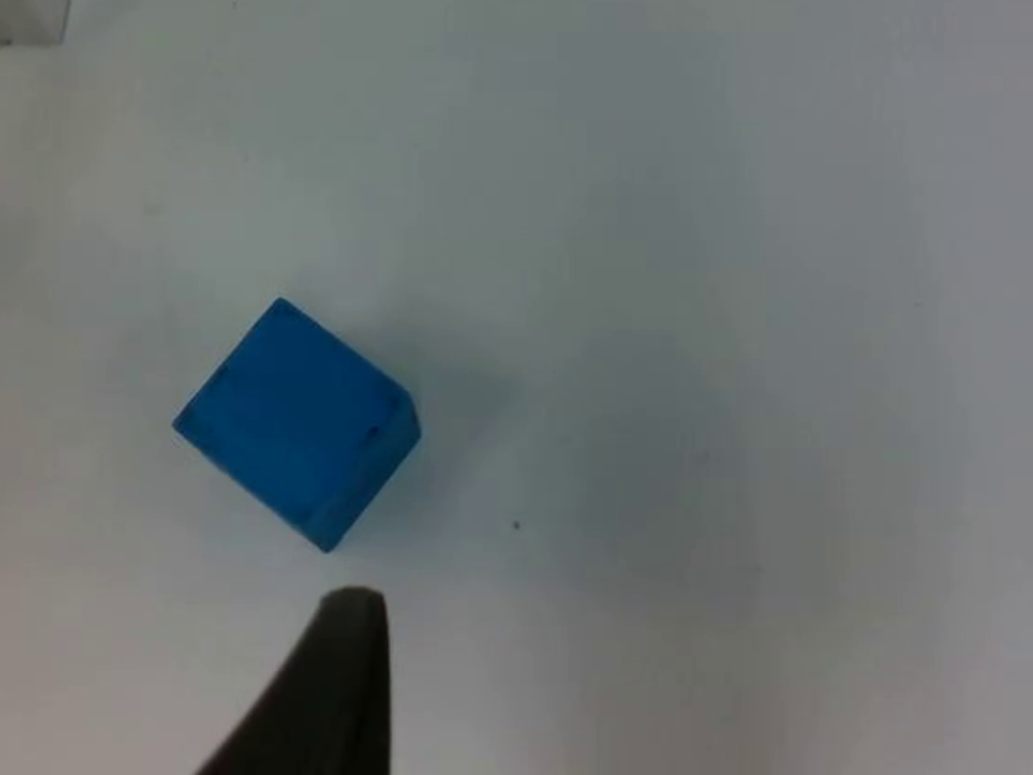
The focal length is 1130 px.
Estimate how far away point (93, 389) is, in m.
0.387
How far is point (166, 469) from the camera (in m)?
0.376
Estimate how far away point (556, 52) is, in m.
0.417
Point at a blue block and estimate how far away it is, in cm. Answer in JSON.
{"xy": [296, 413], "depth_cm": 32.2}
